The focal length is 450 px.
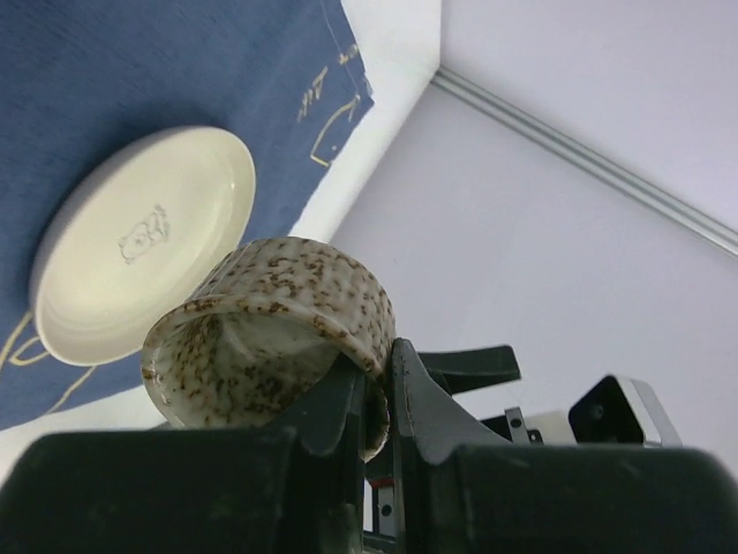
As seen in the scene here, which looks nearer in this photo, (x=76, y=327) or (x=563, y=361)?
(x=76, y=327)

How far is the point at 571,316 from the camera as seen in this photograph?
82.9 centimetres

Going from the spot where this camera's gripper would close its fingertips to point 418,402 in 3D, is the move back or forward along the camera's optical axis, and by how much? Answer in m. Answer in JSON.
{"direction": "back", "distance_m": 0.066}

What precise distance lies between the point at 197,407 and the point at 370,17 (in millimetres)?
461

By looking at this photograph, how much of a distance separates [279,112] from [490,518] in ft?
1.41

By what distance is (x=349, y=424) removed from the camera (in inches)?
2.88

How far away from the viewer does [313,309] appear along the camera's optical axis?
0.349 ft

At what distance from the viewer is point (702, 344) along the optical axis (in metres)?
0.80

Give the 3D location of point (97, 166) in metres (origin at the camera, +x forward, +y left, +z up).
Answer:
(0.263, 0.164, 0.065)

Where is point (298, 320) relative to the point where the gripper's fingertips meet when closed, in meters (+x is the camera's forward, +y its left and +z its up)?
(-0.045, 0.019, 0.009)

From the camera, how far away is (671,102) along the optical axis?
1.812ft

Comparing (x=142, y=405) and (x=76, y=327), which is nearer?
(x=76, y=327)

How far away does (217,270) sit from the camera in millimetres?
124

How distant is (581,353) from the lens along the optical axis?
0.82 m

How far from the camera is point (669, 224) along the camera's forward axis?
807 mm

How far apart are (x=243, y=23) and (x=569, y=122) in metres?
0.62

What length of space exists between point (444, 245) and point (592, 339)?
321mm

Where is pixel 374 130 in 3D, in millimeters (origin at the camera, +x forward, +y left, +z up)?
(706, 1, 230)

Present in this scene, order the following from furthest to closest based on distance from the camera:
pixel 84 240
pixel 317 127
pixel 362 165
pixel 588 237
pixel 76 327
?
pixel 588 237 > pixel 362 165 > pixel 317 127 > pixel 76 327 > pixel 84 240

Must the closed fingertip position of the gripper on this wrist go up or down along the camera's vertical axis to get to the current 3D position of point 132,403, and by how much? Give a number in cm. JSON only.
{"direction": "down", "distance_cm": 11.7}

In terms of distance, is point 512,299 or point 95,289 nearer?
point 95,289

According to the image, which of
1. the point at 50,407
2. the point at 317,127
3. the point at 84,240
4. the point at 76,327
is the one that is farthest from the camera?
the point at 317,127

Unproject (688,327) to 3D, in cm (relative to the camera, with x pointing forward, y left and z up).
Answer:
(80.1, -56.5, -8.9)

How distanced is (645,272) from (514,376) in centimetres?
69.1

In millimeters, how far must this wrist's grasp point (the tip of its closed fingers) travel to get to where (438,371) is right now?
115

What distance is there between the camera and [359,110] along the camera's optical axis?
58.4 centimetres

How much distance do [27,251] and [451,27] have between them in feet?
2.14
